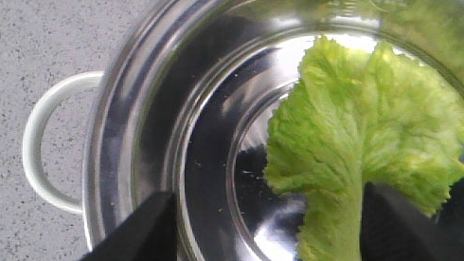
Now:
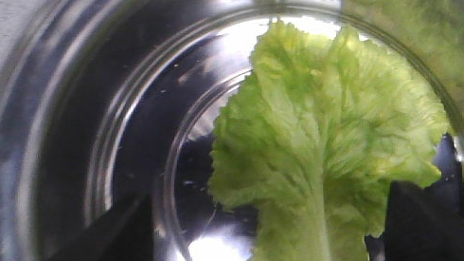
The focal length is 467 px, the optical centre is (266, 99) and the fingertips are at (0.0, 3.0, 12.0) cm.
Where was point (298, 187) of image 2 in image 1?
[340, 176]
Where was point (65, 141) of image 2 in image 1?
[153, 129]
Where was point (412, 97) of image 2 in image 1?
[442, 103]
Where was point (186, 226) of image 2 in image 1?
[244, 208]
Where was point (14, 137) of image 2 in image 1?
[120, 118]
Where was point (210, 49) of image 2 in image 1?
[264, 62]
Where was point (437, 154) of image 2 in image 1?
out of view
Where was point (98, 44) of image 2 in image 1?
[178, 53]
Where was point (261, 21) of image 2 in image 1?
[308, 37]
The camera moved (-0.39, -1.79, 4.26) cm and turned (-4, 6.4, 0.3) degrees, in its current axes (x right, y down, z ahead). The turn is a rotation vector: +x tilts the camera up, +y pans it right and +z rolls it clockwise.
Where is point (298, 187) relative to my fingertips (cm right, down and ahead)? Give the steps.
In image 1: (340, 176)
Lens distortion: small
Corrected for the turn = (340, 176) rotated by (4, -6.4, -0.3) degrees = (287, 142)
Shift in y = 142 - 187 = -45 px
Pixels from centre = 142 - 99 = 43 px
Depth = (focal length × move down - pixels from centre × move ahead) / shift = (467 × (-1.79) - 43 × 4.26) / (-45) = (-835.93 - 183.18) / (-45) = -1019.11 / (-45) = 22.6 cm
Right of the camera = (x - centre x) × depth / focal length = (298 - 266) × 22.6 / 467 = 1.5 cm
Down from the camera = (y - centre y) × depth / focal length = (187 - 99) × 22.6 / 467 = 4.3 cm
From the fingertips = (right, down, depth) - fingertips = (1.5, 4.3, 22.6) - (0.0, 3.0, 12.0) = (1.5, 1.3, 10.6) cm
Between the fingers? no
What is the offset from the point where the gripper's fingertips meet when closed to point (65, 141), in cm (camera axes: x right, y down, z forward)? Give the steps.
In image 1: (153, 129)
Lens distortion: small
Corrected for the turn = (153, 129) rotated by (4, -6.4, -0.3) degrees = (96, 98)
Shift in y = 98 - 141 = -43 px
Pixels from centre = 98 - 99 = -1 px
Depth = (focal length × move down - pixels from centre × move ahead) / shift = (467 × (-1.79) - (-1) × 4.26) / (-43) = (-835.93 - (-4.26)) / (-43) = -831.67 / (-43) = 19.3 cm
Right of the camera = (x - centre x) × depth / focal length = (65 - 266) × 19.3 / 467 = -8.3 cm
Down from the camera = (y - centre y) × depth / focal length = (141 - 99) × 19.3 / 467 = 1.7 cm
From the fingertips = (right, down, depth) - fingertips = (-8.3, 1.7, 19.3) - (0.0, 3.0, 12.0) = (-8.3, -1.3, 7.3) cm
Between the fingers? no
